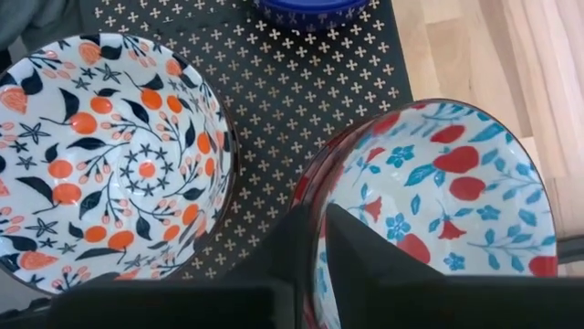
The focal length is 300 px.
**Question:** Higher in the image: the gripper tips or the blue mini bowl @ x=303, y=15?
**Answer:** The blue mini bowl @ x=303, y=15.

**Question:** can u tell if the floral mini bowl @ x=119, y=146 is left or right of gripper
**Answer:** Left.

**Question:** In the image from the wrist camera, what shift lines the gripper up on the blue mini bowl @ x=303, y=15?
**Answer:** Left 0.4 centimeters, then up 7.7 centimeters.

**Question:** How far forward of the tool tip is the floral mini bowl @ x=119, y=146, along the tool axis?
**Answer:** 7.2 centimeters.

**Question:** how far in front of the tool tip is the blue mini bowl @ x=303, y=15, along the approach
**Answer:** 8.8 centimeters.

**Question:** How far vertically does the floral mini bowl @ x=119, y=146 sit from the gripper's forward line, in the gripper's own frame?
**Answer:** Up 0.5 centimeters.

